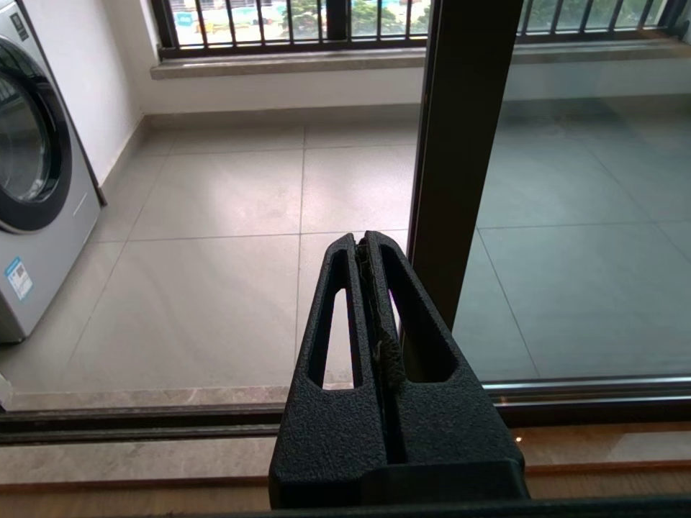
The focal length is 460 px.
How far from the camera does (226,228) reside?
1.588 metres

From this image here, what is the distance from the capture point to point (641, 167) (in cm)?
62.8

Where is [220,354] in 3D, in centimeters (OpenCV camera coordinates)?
(-32.9, 24.8, 120.3)

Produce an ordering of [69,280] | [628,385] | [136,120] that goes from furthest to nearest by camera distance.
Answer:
[136,120]
[69,280]
[628,385]

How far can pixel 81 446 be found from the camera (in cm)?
97.9

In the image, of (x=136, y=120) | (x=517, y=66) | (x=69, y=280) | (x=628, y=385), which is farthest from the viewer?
(x=136, y=120)

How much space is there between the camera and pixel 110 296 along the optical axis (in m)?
1.358

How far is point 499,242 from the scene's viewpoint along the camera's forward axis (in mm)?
712

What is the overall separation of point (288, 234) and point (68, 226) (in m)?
0.676

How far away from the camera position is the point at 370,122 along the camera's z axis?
7.016 feet

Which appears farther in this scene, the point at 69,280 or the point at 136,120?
the point at 136,120

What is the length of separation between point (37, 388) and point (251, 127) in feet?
4.608

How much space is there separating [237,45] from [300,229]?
0.997 m

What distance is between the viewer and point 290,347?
1.210 metres

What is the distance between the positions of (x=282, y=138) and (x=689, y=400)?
1.674 m

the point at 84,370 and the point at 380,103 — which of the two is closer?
the point at 84,370

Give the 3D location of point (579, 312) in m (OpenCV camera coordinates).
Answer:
(0.409, 0.094, 0.833)

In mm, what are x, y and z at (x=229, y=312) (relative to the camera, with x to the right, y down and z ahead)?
(-331, 150, 1308)

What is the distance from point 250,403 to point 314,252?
1.820ft

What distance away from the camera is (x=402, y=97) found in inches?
82.42

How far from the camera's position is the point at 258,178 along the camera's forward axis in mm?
1819

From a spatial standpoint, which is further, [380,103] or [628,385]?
[380,103]

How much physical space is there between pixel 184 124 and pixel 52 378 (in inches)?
53.16
